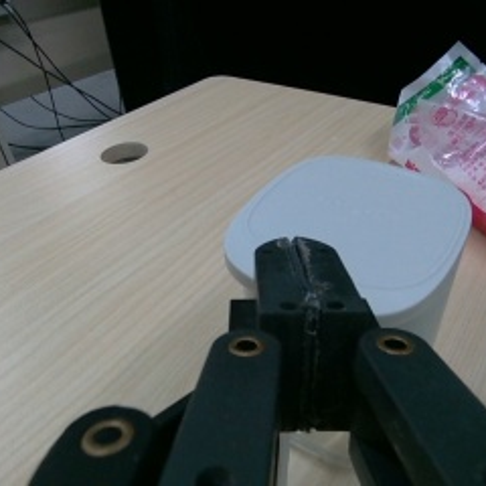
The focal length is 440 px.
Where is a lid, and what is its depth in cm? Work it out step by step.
Position in the image: (389, 215)
Edge pixels: (244, 208), (457, 256)
Size in the image = sqrt((457 - 244)^2 + (256 - 208)^2) = 218 px
Physical size ≈ 7.4 cm
Distance from the camera = focal length * physical size / size in the image = 440 * 7.4 / 218 = 14.9 cm
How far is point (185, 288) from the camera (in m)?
0.296
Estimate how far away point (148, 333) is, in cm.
26.6
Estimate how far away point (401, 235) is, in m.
0.134
